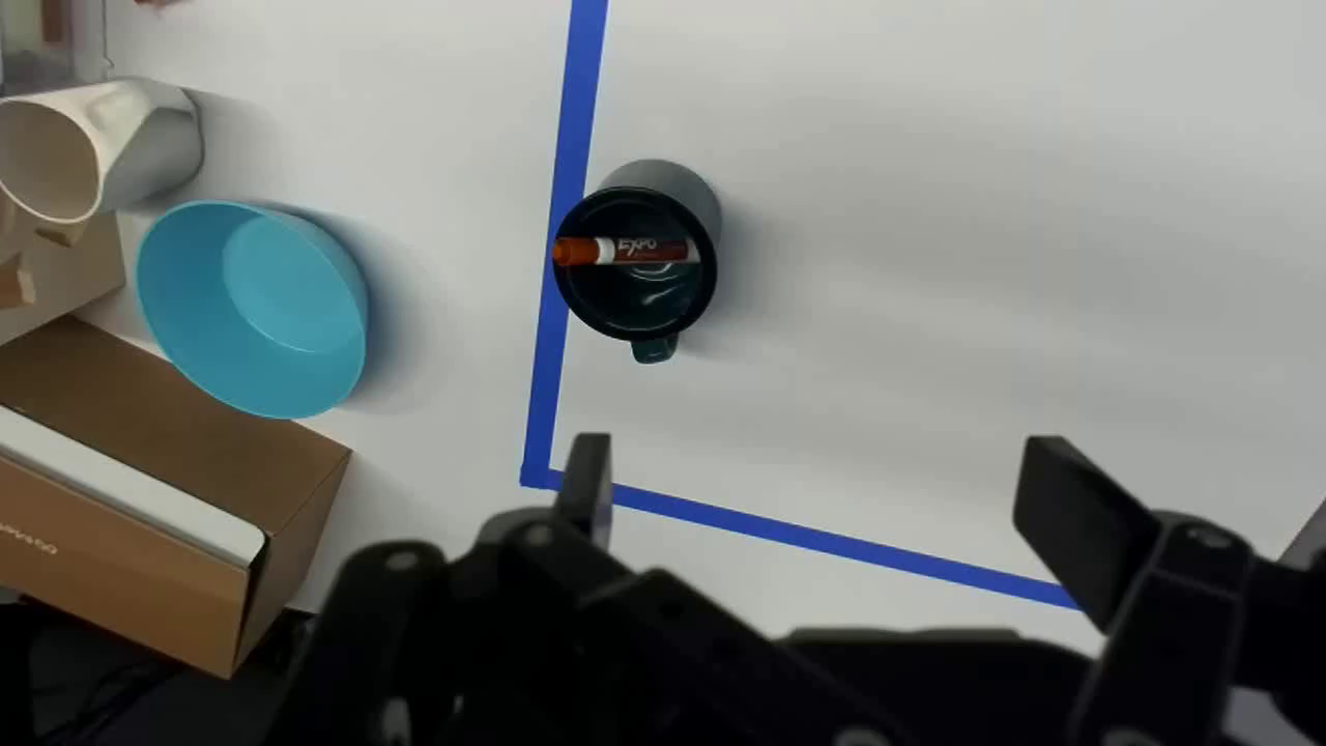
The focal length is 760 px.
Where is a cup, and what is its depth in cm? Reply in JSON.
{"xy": [98, 141], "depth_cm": 48.0}
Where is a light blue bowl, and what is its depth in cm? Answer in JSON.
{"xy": [251, 281], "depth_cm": 62.2}
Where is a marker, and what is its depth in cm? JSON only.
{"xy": [577, 252], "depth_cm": 45.9}
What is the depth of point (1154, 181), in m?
0.49
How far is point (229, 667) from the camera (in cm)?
64.7
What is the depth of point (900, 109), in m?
0.49
